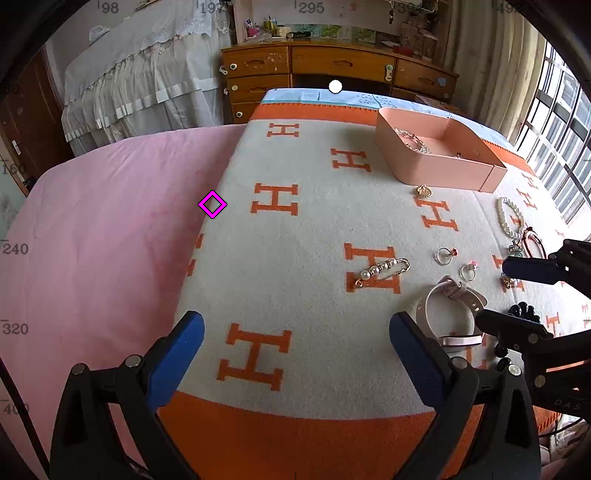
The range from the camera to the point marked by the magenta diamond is 8.8 in.
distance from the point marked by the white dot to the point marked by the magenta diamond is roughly 41.9 in
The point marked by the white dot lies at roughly 35.4 in from the camera.
